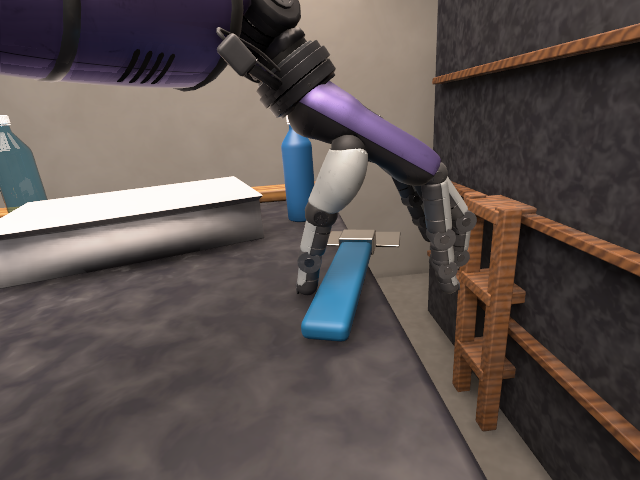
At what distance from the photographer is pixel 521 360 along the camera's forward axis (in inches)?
43.51

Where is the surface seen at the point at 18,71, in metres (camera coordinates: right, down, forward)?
(-0.190, -0.106, 0.227)

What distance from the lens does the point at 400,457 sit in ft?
0.781

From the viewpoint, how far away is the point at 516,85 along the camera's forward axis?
1.005 meters

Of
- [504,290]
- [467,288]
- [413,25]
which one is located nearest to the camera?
[504,290]

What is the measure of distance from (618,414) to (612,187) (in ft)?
1.569

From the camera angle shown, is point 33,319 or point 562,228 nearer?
point 33,319

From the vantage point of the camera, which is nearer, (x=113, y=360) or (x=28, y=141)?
(x=113, y=360)

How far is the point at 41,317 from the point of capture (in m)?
0.455

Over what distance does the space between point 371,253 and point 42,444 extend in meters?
0.430

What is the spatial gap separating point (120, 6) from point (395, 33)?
1.966 metres

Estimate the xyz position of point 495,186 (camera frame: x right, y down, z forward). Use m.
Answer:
(0.562, -0.171, 1.157)

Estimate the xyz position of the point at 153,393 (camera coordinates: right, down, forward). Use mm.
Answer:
(-144, 132, 311)

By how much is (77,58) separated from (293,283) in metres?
0.340

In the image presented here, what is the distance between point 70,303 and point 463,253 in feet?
1.741

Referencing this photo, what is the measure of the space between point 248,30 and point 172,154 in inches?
70.62

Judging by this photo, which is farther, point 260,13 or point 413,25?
point 413,25

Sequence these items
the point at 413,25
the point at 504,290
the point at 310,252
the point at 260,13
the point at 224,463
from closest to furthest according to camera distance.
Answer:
1. the point at 224,463
2. the point at 260,13
3. the point at 310,252
4. the point at 504,290
5. the point at 413,25

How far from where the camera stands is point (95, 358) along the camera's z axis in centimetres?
36.5

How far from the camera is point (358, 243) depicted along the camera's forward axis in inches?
21.84

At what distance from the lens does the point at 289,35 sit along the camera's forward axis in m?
0.363

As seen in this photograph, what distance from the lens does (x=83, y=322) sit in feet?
1.430

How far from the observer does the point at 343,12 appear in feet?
5.988
